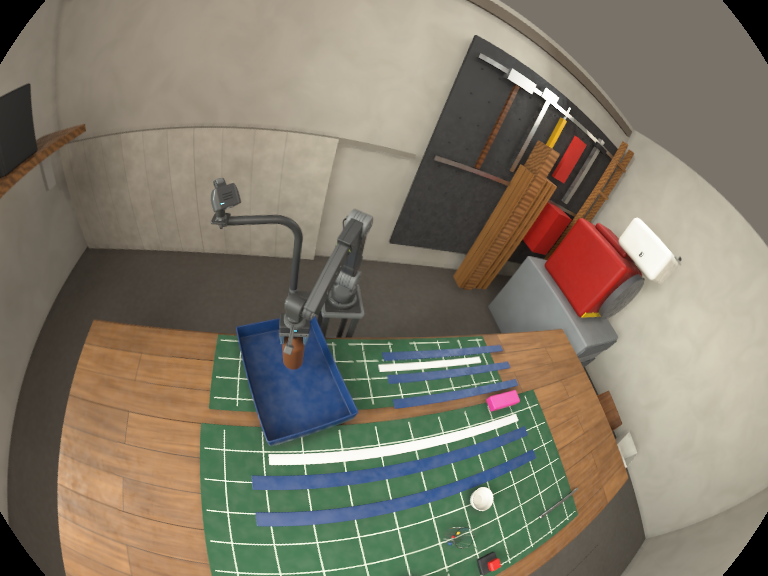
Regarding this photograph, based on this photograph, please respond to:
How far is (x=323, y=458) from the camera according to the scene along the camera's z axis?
0.835 meters

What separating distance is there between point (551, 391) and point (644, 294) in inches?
86.11

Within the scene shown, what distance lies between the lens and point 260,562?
480 millimetres

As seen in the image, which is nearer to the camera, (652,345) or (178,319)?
(178,319)

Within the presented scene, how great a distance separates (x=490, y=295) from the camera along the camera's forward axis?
10.383 ft

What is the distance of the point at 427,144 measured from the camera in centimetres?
202.4

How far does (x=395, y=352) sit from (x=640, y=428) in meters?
3.349

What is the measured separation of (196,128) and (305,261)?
5.342ft

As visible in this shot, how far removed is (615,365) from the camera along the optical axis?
237.0 cm

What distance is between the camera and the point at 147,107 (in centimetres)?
114.1

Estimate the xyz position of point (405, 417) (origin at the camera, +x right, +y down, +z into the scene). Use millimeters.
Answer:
(93, 560, 1065)

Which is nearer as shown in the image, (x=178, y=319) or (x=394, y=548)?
(x=394, y=548)

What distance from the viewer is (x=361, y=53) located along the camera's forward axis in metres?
1.368

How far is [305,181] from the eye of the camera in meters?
2.003

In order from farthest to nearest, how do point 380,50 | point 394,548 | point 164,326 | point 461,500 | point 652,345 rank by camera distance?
1. point 652,345
2. point 164,326
3. point 380,50
4. point 461,500
5. point 394,548

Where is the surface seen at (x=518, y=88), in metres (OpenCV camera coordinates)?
(1.061, -1.574, 1.512)

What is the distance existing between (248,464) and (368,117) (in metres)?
2.230

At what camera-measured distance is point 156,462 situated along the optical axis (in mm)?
577

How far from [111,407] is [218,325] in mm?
1239

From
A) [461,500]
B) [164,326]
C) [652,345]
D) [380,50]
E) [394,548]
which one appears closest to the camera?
[394,548]

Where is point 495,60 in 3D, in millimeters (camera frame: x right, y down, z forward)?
(844, -1722, 1384)

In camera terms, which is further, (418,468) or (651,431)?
(651,431)

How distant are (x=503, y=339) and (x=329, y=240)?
183.9 centimetres
